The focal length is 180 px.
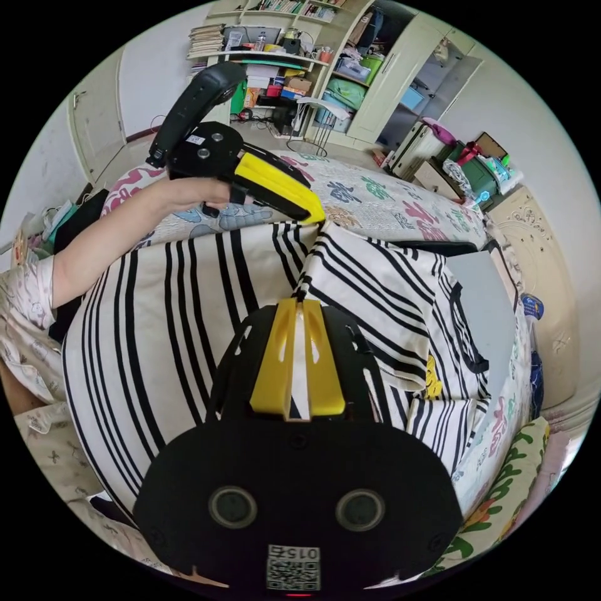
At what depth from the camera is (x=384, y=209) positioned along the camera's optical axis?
0.487 metres

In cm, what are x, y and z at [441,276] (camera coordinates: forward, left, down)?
(40.7, -41.5, -8.3)

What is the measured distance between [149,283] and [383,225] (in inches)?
22.03

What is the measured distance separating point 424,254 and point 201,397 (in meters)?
0.529

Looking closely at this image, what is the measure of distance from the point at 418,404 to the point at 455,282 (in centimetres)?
39.3

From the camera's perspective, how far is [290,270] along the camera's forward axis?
0.954 ft

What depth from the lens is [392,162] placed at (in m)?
1.989

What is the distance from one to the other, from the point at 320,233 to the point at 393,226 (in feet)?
0.964

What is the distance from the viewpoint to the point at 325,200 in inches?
16.09

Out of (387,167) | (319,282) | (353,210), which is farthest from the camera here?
(387,167)

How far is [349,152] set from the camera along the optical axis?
2.130 metres

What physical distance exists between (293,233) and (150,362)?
0.322 meters

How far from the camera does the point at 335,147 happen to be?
208.2 centimetres

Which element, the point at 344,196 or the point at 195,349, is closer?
the point at 195,349

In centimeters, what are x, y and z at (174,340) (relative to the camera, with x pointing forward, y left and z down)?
(20.9, 17.3, 4.9)

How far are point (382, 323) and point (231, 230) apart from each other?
0.319 m

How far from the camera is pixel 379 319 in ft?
0.969

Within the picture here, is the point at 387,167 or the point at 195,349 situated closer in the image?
the point at 195,349

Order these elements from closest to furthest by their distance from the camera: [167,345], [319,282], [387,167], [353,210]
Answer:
[167,345] → [319,282] → [353,210] → [387,167]

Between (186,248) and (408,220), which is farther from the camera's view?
(408,220)

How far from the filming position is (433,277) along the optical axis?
0.379 meters

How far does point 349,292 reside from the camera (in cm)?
29.8

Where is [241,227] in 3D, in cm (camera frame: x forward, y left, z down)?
(31.1, 10.8, -14.9)
